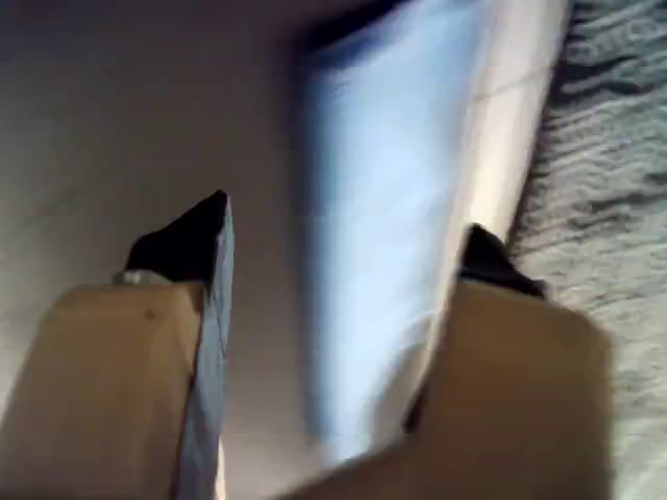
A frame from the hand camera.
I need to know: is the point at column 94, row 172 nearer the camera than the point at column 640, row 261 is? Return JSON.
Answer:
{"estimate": true}
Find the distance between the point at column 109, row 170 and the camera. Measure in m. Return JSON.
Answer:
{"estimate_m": 0.168}
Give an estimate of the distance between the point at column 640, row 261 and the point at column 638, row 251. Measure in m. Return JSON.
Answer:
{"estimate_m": 0.009}
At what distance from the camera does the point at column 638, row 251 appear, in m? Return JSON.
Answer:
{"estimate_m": 0.430}
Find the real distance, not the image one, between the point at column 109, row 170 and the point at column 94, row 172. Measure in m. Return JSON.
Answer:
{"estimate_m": 0.005}
